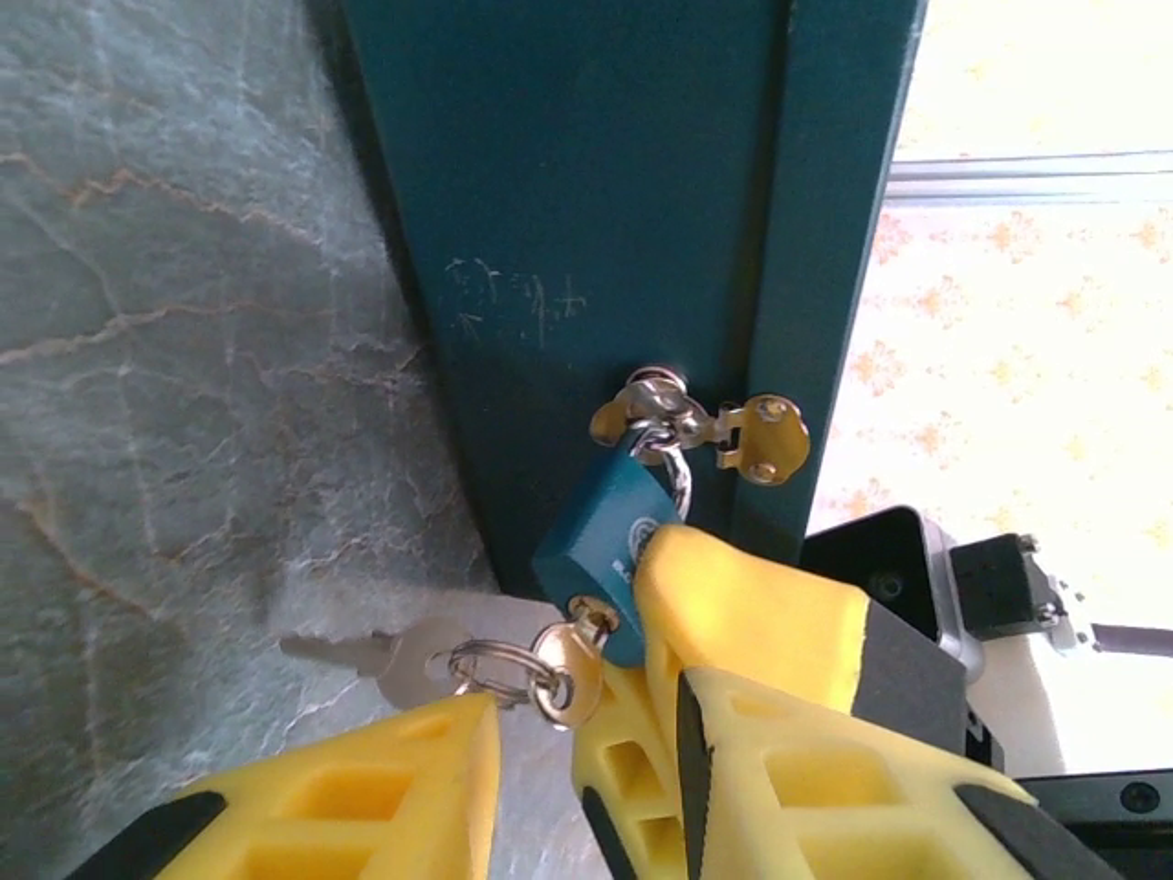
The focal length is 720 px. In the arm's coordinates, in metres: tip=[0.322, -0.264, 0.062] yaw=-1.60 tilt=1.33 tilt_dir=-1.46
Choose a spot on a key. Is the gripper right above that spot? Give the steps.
Key: at (587, 633)
Spot straight below the gripper: (256, 655)
Gap right in the image ≈ 0.016 m
Gap up in the image ≈ 0.000 m
Image right, in the arm's axes = (cos(yaw), sin(yaw)) = (cos(-1.60), sin(-1.60)) = (-0.029, -1.000)
Image up, in the arm's axes = (-sin(yaw), cos(yaw)) = (1.000, -0.029)
Move = gap right * image right + gap up * image up = 0.016 * (-0.029, -1.000) + 0.000 * (1.000, -0.029) = (0.000, -0.016) m
New position = tip + move = (0.322, -0.264) + (0.000, -0.016) = (0.322, -0.280) m
Length of the move = sqrt(0.000^2 + (-0.016)^2) = 0.016 m
Lined up (within 0.02 m)? 0.016 < 0.02, so yes
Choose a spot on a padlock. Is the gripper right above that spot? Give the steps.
Padlock: at (605, 536)
Spot straight below the gripper: (256, 655)
Gap right in the image ≈ 0.020 m
Gap up in the image ≈ 0.015 m
Image right, in the arm's axes = (cos(yaw), sin(yaw)) = (cos(-1.60), sin(-1.60)) = (-0.029, -1.000)
Image up, in the arm's axes = (-sin(yaw), cos(yaw)) = (1.000, -0.029)
Move = gap right * image right + gap up * image up = 0.020 * (-0.029, -1.000) + 0.015 * (1.000, -0.029) = (0.014, -0.020) m
New position = tip + move = (0.322, -0.264) + (0.014, -0.020) = (0.336, -0.284) m
Length of the move = sqrt(0.014^2 + (-0.020)^2) = 0.024 m
Lined up (within 0.02 m)? 0.024 >= 0.02, so no
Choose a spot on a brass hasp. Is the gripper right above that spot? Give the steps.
Brass hasp: at (706, 426)
Spot straight below the gripper: (256, 655)
Gap right in the image ≈ 0.047 m
Gap up in the image ≈ 0.024 m
Image right, in the arm's axes = (cos(yaw), sin(yaw)) = (cos(-1.60), sin(-1.60)) = (-0.029, -1.000)
Image up, in the arm's axes = (-sin(yaw), cos(yaw)) = (1.000, -0.029)
Move = gap right * image right + gap up * image up = 0.047 * (-0.029, -1.000) + 0.024 * (1.000, -0.029) = (0.023, -0.048) m
New position = tip + move = (0.322, -0.264) + (0.023, -0.048) = (0.345, -0.312) m
Length of the move = sqrt(0.023^2 + (-0.048)^2) = 0.053 m
Lined up (within 0.02 m)? 0.053 >= 0.02, so no
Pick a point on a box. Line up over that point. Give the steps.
Box: at (605, 220)
Spot straight below the gripper: (256, 655)
Gap right in the image ≈ 0.037 m
Gap up in the image ≈ 0.059 m
Image right, in the arm's axes = (cos(yaw), sin(yaw)) = (cos(-1.60), sin(-1.60)) = (-0.029, -1.000)
Image up, in the arm's axes = (-sin(yaw), cos(yaw)) = (1.000, -0.029)
Move = gap right * image right + gap up * image up = 0.037 * (-0.029, -1.000) + 0.059 * (1.000, -0.029) = (0.058, -0.039) m
New position = tip + move = (0.322, -0.264) + (0.058, -0.039) = (0.380, -0.303) m
Length of the move = sqrt(0.058^2 + (-0.039)^2) = 0.070 m
Lined up before moving (within 0.02 m)? 0.070 >= 0.02, so no
